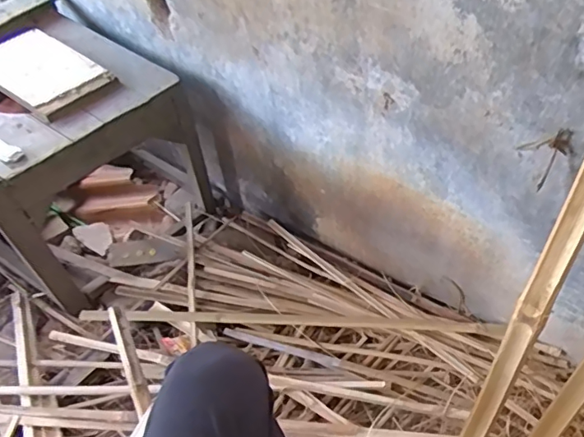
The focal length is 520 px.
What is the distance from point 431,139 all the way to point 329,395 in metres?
0.52

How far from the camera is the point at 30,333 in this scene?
3.769 feet

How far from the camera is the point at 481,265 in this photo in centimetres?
93.9

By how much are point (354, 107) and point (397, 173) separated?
0.14 metres

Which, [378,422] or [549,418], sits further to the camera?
[378,422]

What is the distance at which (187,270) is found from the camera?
1.19 metres

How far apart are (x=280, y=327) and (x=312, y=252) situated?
21.1 centimetres

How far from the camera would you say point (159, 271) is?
1.23 metres

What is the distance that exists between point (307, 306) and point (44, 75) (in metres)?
0.65

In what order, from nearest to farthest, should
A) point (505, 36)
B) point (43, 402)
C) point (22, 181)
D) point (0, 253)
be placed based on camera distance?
point (505, 36) → point (22, 181) → point (43, 402) → point (0, 253)

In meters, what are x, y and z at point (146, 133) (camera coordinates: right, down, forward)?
(-0.264, -0.153, 1.060)

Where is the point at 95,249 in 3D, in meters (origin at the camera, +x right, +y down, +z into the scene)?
(-0.480, 0.086, 1.390)

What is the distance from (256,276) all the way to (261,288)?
0.03 m

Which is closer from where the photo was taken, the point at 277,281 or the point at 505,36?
the point at 505,36

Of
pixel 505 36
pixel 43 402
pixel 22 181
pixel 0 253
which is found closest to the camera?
pixel 505 36

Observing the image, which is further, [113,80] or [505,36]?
[113,80]

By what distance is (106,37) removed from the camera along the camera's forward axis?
4.024ft

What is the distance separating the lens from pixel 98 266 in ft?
4.13

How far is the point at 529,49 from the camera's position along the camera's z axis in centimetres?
63.2

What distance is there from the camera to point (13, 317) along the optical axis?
1.16 metres

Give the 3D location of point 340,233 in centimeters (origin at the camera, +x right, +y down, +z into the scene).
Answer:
(11.4, 3.7, 117.4)

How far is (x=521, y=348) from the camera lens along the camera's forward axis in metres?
0.64

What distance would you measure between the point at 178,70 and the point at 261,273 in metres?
0.45
